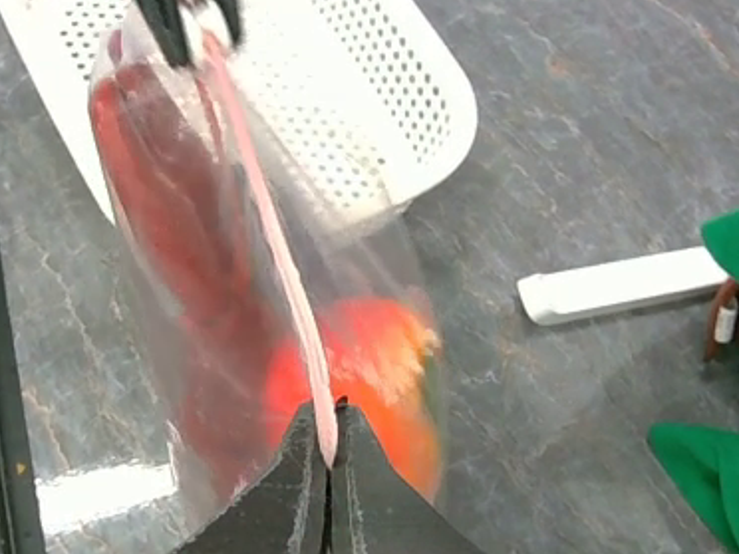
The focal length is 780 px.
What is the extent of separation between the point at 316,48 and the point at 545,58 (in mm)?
187

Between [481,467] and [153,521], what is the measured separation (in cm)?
19.5

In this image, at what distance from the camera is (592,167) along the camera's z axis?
0.594 metres

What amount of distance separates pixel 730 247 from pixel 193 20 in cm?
17.8

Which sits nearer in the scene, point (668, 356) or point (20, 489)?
point (20, 489)

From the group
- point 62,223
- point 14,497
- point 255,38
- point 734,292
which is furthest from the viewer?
point 255,38

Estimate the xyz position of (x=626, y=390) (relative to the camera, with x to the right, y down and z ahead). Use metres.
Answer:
(0.167, 0.074, 0.507)

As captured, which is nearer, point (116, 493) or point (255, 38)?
point (116, 493)

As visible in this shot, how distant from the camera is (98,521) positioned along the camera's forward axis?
421mm

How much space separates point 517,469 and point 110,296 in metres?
0.276

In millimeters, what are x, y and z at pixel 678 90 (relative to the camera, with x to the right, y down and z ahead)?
(250, -151, 646)

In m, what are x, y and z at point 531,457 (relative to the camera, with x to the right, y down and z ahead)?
(0.099, 0.111, 0.476)

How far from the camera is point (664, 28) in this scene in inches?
26.73

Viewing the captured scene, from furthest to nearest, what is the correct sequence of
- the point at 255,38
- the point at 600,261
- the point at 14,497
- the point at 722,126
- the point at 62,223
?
the point at 722,126
the point at 255,38
the point at 600,261
the point at 62,223
the point at 14,497

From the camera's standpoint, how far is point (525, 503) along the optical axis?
46.1cm

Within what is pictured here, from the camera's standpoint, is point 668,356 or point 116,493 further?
point 668,356

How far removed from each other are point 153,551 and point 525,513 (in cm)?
21.6

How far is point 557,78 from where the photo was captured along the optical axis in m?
0.634

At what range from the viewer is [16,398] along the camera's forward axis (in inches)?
17.79

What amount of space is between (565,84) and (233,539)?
0.602 metres

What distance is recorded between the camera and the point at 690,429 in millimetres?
469

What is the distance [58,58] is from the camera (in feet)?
1.846

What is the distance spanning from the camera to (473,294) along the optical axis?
1.724ft
